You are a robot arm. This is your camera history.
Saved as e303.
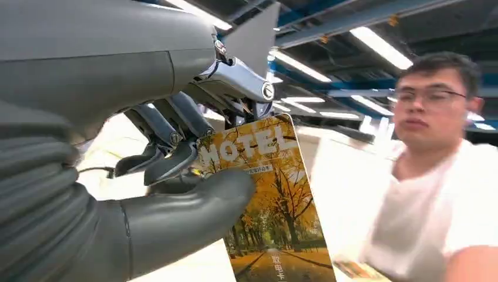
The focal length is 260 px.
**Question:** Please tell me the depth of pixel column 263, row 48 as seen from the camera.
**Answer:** roughly 566 millimeters

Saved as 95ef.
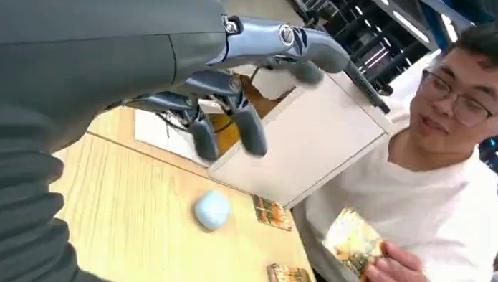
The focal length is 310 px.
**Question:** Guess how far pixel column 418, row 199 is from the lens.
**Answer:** roughly 517 millimeters

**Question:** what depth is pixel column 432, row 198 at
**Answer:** roughly 506 millimeters

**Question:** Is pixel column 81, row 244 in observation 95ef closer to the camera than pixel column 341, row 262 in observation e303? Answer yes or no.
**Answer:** yes

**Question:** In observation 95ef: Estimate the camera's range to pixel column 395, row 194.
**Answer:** roughly 539 millimeters

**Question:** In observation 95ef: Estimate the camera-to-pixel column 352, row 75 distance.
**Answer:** roughly 381 millimeters

